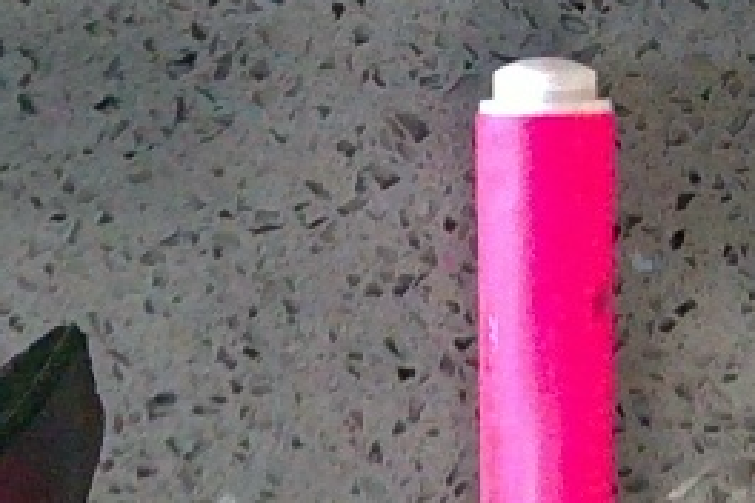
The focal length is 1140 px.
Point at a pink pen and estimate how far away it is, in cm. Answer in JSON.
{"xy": [541, 127], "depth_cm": 12.2}
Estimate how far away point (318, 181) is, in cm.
13.9
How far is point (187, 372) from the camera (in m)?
0.14
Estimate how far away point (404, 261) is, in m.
0.14
